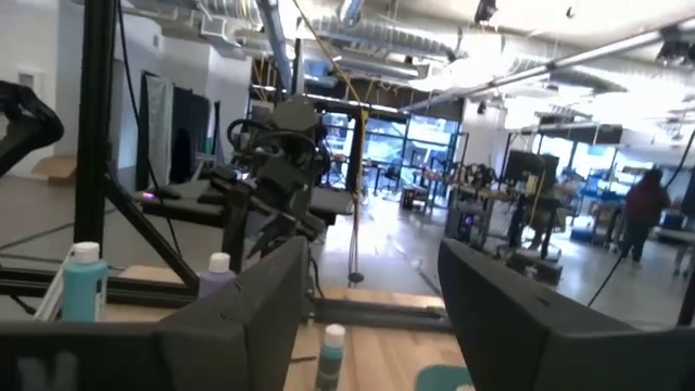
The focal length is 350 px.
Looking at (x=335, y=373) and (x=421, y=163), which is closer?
(x=335, y=373)

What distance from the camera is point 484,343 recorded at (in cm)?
8.0

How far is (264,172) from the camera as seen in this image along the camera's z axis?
489 millimetres

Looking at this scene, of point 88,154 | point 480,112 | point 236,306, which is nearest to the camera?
point 236,306

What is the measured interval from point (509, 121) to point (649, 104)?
169.9cm

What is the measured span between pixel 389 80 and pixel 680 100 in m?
3.654

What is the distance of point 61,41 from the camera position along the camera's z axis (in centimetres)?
417.6

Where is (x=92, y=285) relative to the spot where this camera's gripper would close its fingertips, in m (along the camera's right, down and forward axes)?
(-0.351, 0.099, 0.361)

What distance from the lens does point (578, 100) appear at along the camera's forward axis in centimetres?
482.3

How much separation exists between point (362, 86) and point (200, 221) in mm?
4663

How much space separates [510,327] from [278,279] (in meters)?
0.048

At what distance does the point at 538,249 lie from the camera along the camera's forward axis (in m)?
4.622

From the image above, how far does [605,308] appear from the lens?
10.919 ft

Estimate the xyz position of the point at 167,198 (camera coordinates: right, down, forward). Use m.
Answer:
(-0.627, 0.002, 1.239)

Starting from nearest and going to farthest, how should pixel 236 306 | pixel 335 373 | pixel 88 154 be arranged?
1. pixel 236 306
2. pixel 335 373
3. pixel 88 154

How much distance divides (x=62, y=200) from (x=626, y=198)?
7.143m

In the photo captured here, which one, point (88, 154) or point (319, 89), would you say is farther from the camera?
point (319, 89)

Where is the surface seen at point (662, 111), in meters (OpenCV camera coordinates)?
(4.158, -1.130, 4.554)

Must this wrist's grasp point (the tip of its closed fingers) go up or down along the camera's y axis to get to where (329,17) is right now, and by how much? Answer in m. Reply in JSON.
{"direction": "up", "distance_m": 2.121}

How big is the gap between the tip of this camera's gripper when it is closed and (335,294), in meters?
0.749

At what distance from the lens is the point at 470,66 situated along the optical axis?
4.665 metres

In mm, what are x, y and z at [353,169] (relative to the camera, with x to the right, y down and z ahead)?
(38, -127, 1618)

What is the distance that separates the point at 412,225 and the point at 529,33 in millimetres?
2995

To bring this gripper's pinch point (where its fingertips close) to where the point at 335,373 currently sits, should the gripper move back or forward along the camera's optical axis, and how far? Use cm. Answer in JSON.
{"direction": "forward", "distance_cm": 37.7}

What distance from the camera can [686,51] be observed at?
3.612m

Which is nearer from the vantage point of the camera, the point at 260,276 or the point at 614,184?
the point at 260,276

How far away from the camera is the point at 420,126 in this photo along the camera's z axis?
17.957 feet
